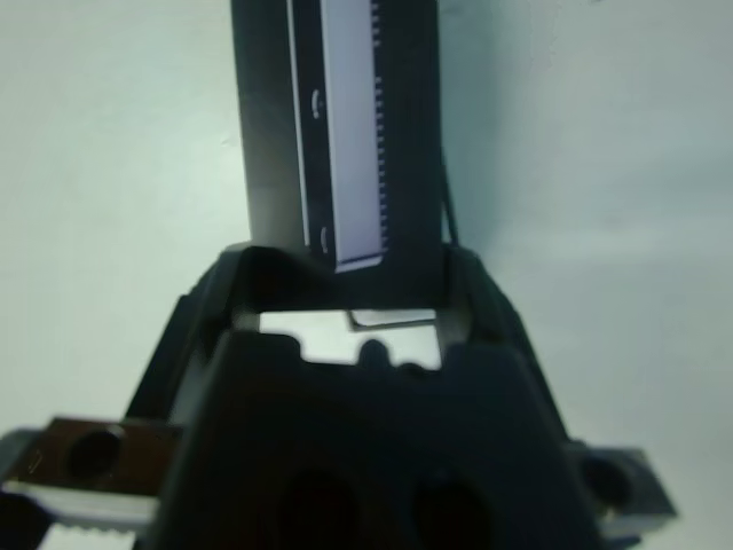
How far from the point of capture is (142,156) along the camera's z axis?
17.5cm

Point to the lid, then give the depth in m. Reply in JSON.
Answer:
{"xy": [344, 127], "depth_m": 0.095}

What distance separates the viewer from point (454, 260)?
0.326ft

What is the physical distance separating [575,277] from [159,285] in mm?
210

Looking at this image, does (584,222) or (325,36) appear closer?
(325,36)

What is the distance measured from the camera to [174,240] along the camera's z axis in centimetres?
18.5

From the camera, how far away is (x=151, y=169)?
0.176 metres

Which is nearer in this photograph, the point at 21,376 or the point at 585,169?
the point at 585,169

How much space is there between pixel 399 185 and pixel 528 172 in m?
0.066

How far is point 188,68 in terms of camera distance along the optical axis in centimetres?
15.5

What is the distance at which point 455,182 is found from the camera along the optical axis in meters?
0.138

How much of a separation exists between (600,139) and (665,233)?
0.141ft

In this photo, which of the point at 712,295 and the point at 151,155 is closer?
the point at 712,295

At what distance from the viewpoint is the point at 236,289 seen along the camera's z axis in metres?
0.091

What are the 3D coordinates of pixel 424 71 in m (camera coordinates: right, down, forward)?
(0.020, -0.056, 0.091)

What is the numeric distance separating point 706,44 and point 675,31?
11 millimetres

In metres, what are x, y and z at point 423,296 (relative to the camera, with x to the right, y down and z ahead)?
(0.022, 0.006, 0.103)

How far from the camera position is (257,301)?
109mm
